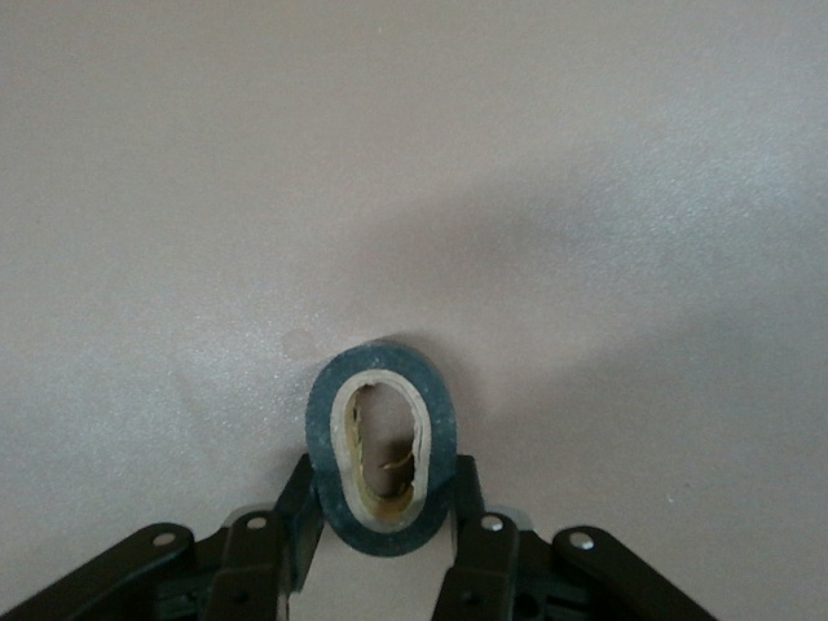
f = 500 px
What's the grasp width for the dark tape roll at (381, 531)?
Approx. 4.2 cm

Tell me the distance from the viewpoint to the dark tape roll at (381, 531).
Approx. 14.0 cm

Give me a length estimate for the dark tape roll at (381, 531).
Approx. 6.0 cm

